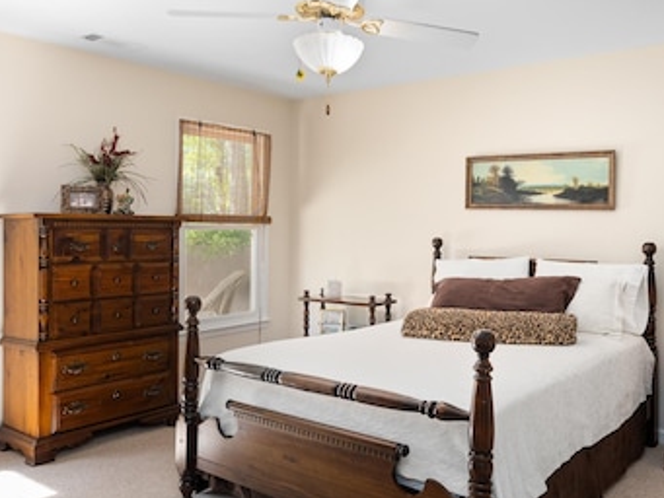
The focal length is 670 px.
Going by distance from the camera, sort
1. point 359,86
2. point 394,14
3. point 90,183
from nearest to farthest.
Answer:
point 394,14, point 90,183, point 359,86

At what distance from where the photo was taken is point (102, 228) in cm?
413

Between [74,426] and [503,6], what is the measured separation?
10.9 feet

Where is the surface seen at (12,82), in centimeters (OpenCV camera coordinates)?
(-185, -97, 419)

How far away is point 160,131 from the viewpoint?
494 cm

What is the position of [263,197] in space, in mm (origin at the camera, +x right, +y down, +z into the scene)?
(-547, -419, 5648)

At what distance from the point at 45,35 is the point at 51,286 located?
1.50m

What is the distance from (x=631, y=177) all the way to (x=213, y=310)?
3244 mm

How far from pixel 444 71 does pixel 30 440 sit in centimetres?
352

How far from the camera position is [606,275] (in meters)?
3.88

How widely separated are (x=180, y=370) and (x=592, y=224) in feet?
10.3

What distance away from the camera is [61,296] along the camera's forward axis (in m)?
3.94

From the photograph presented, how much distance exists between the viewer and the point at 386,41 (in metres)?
4.11

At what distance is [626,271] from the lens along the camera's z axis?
12.7 ft

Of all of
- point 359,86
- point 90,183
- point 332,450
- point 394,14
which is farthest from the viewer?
point 359,86

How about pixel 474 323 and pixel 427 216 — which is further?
pixel 427 216

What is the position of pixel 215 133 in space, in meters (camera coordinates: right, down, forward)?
(-0.88, -0.88, 5.29)

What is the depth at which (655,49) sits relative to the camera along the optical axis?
3974 millimetres

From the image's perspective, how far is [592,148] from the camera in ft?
13.9

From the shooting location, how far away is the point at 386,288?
527 cm

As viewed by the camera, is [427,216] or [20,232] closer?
[20,232]

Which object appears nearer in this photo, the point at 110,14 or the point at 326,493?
the point at 326,493

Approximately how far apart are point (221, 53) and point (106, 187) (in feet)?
3.67
